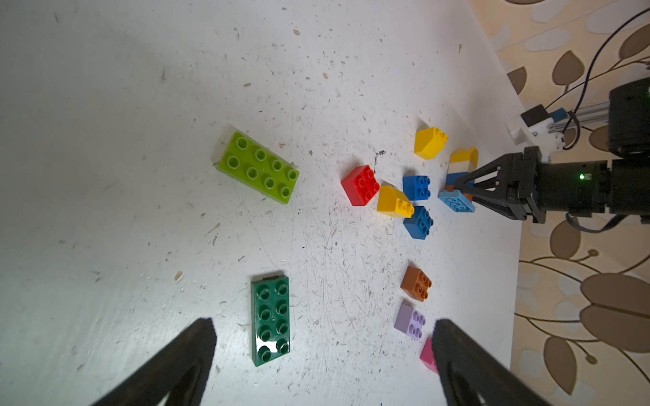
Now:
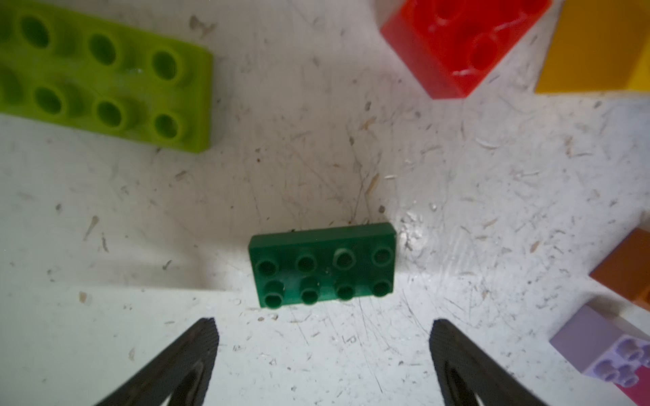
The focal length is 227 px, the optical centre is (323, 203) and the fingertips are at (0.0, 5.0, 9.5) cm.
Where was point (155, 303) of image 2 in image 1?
[221, 285]
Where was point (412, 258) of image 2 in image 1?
[345, 270]
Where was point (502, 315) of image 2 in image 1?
[376, 308]
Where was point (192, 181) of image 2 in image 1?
[271, 216]
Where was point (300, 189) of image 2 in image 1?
[310, 229]
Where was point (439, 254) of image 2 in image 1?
[354, 269]
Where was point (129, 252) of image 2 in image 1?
[225, 247]
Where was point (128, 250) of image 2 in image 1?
[225, 245]
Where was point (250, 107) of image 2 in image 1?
[301, 193]
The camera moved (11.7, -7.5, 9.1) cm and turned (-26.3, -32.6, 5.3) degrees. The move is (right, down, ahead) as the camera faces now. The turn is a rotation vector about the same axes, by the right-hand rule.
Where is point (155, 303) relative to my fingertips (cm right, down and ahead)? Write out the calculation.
In image 1: (221, 285)
Lens distortion: small
Corrected for the turn = (221, 285) rotated by (26.3, 32.6, -5.3) degrees = (362, 175)
Shift in x = 362 - 155 = 207 px
Pixels from centre = 362 - 323 = 39 px
Depth = (focal length · move right - pixels from centre · move ahead) / shift = (227 · 11.7 - 39 · 9.1) / 207 = (2655.9 - 354.9) / 207 = 2301 / 207 = 11.1 cm
Right of the camera ≈ -8.3 cm
Down from the camera ≈ 4.6 cm
Offset = (right, down, depth) - fingertips = (-8.3, 4.6, 11.1) - (0.0, 5.0, 9.5) = (-8.3, -0.4, 1.6) cm
Between the fingers? no
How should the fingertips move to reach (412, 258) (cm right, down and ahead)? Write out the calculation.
In image 1: (345, 270)
Lens distortion: small
Corrected for the turn = (345, 270) rotated by (26.3, 32.6, -5.3) degrees = (503, 154)
Shift in y = 154 - 258 = -104 px
Pixels from centre = 154 - 203 = -49 px
Depth = (focal length · move down - pixels from centre · move ahead) / shift = (227 · (-7.5) - (-49) · 9.1) / (-104) = (-1702.5 - (-445.9)) / (-104) = -1256.6 / (-104) = 12.1 cm
Right of the camera = (x - centre x) · depth / focal length = (412 - 323) · 12.1 / 227 = 4.7 cm
Down from the camera = (y - centre y) · depth / focal length = (258 - 203) · 12.1 / 227 = 2.9 cm
Offset = (right, down, depth) - fingertips = (4.7, 2.9, 12.1) - (0.0, 5.0, 9.5) = (4.7, -2.1, 2.6) cm
Between the fingers? no
